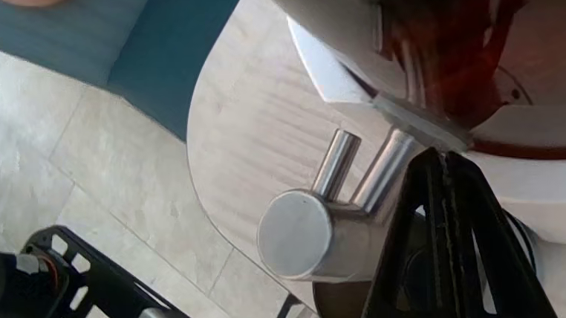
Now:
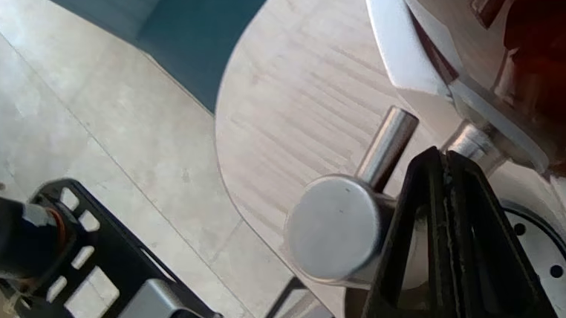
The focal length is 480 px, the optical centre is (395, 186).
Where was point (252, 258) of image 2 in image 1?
[249, 281]
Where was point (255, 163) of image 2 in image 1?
[229, 184]
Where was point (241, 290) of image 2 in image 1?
[242, 314]
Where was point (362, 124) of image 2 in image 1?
[322, 135]
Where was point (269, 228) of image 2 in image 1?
[247, 242]
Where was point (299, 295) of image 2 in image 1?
[297, 310]
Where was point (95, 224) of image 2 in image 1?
[87, 265]
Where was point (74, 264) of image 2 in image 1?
[71, 306]
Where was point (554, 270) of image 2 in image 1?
hidden
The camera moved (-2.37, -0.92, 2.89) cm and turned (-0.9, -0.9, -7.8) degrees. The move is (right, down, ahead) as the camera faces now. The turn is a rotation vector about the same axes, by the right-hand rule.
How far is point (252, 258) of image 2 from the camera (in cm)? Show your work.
Match in image 1: (249, 281)
Lens distortion: small
Without the rotation = (249, 281) rotated by (0.9, 0.9, 7.8) degrees = (247, 253)
Parallax in x = 247 - 252 = -5 px, too small to triangulate
Estimated depth ≈ 136.0 cm
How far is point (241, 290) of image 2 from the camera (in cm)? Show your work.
Match in image 1: (242, 314)
Lens distortion: small
Without the rotation = (242, 314) rotated by (0.9, 0.9, 7.8) degrees = (236, 284)
Parallax in y = 284 - 290 = -6 px, too small to triangulate
Estimated depth ≈ 135.7 cm
